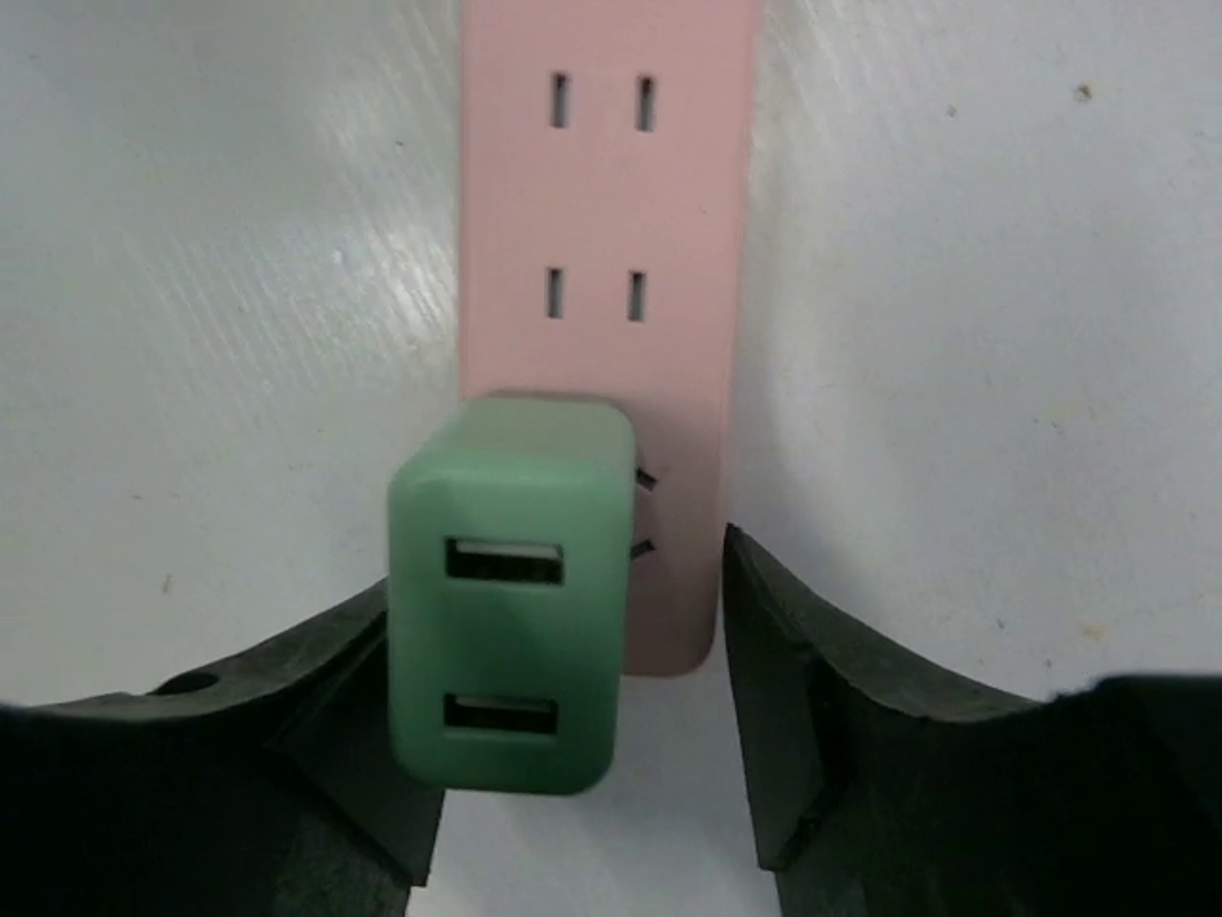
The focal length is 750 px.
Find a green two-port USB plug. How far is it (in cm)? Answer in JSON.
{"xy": [514, 593], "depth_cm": 7.9}
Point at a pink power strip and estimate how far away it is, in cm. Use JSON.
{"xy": [602, 211], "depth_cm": 11.3}
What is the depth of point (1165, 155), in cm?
13.2
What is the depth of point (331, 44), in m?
0.135
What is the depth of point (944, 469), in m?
0.146
